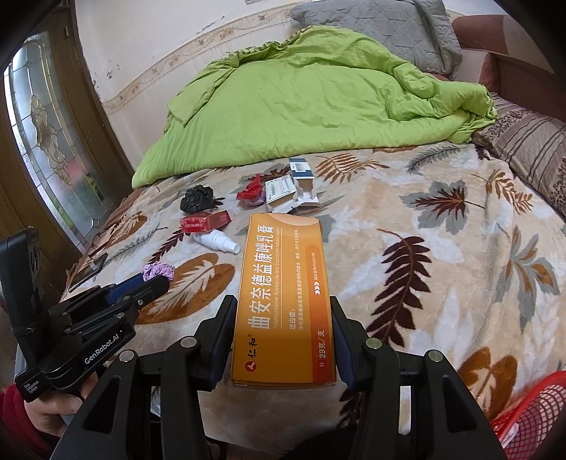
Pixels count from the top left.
1. How about the long orange medicine box, does it exceed 0.72 in across?
yep
